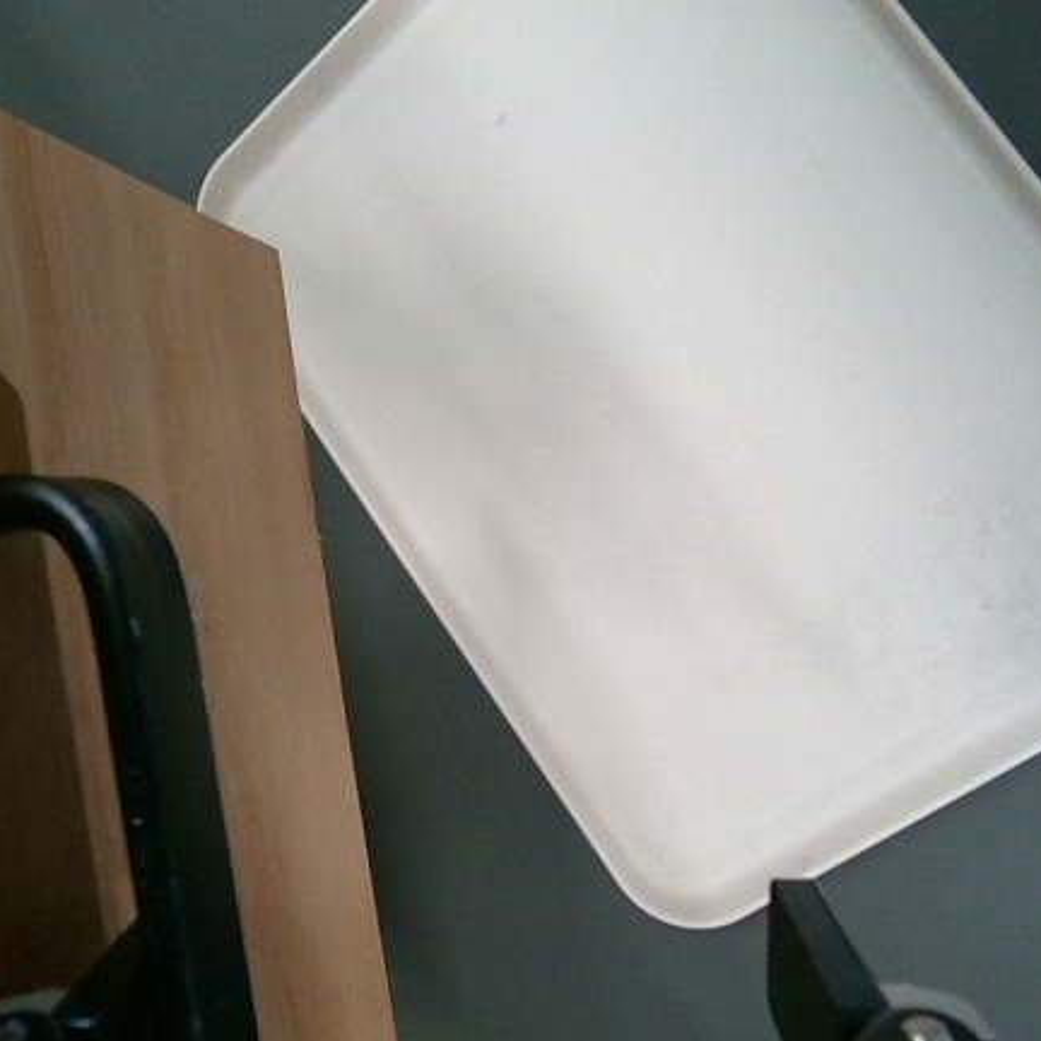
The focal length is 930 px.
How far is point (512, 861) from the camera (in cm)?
39.8
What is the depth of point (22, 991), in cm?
13.2
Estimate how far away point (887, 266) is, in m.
0.33
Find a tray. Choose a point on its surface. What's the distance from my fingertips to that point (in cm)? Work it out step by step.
Where the fingertips would meet: pixel (486, 898), depth ≈ 15.5 cm
Tray: pixel (791, 471), depth ≈ 34.7 cm
Ahead = object depth − fingertip depth = 34.7 − 15.5 = 19.2 cm
Right of the fingertips ≈ 10.2 cm
Down from the fingertips ≈ -9.4 cm
Straight-line distance = √(ahead² + right² + down²) = √(19.2² + 10.2² + (-9.4)²) = 23.7 cm
